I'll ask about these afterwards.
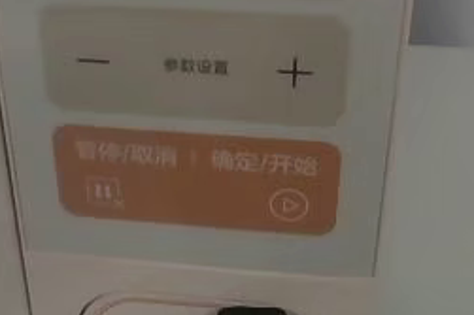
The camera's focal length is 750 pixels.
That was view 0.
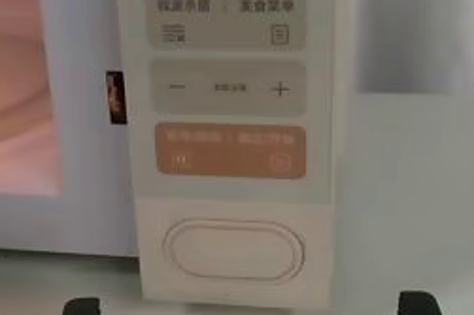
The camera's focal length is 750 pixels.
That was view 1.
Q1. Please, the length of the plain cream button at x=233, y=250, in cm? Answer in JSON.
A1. {"result_cm": 5.8}

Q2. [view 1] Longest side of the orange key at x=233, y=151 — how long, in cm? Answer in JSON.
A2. {"result_cm": 5.9}

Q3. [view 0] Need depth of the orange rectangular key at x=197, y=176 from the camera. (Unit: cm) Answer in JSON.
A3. {"result_cm": 15.4}

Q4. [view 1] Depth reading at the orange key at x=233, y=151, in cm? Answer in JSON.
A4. {"result_cm": 29.1}

